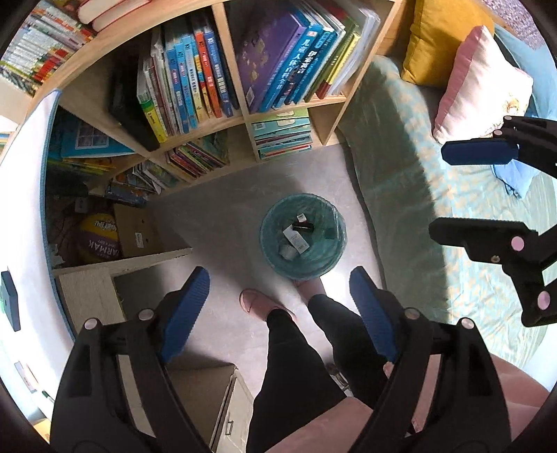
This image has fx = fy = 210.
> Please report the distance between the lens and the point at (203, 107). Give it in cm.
Approx. 43.5 centimeters
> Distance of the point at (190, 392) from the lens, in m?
Approx. 0.583 meters
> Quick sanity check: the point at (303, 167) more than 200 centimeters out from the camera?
No
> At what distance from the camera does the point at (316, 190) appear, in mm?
Approx. 865 millimeters
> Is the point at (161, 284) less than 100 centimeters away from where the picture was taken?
Yes
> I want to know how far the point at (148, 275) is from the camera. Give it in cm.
Approx. 80.5 centimeters
